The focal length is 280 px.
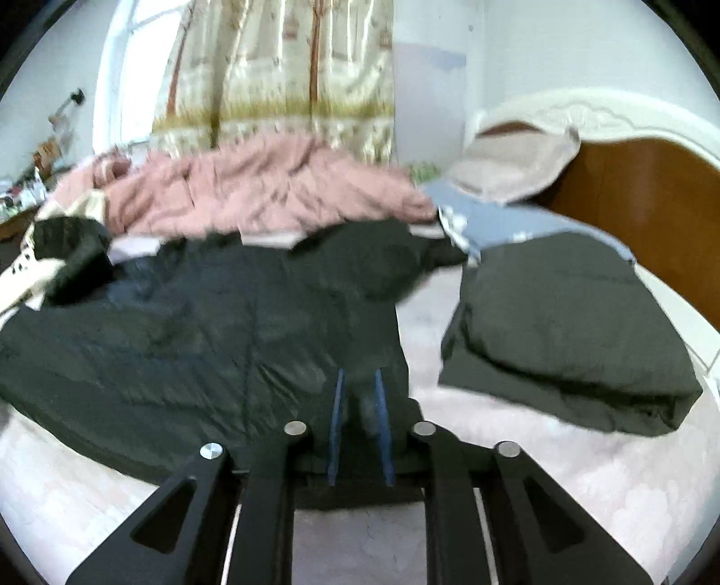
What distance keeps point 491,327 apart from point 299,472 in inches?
7.23

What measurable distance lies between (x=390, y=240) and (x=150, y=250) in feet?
1.678

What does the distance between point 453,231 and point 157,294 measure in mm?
562

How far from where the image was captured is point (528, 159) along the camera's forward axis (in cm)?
60.0

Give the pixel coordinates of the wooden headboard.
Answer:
(653, 203)

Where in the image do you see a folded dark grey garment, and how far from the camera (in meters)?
[572,333], 0.179 meters

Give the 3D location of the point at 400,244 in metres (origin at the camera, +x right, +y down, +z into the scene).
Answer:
(0.053, -0.074, 0.337)

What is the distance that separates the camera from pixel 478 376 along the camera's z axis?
206 millimetres

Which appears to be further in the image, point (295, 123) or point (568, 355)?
point (295, 123)

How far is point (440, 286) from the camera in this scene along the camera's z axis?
38.3 cm

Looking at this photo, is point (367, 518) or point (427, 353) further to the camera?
point (427, 353)

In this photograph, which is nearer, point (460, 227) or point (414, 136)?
point (460, 227)

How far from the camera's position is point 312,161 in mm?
741

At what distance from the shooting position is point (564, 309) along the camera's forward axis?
0.202 metres

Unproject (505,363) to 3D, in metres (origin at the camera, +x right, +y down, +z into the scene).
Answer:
(0.115, 0.048, 0.190)

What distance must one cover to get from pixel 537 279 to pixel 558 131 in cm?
75.9

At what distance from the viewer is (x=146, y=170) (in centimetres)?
59.6

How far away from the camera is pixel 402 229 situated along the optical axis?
1.213 feet

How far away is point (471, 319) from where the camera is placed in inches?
8.16
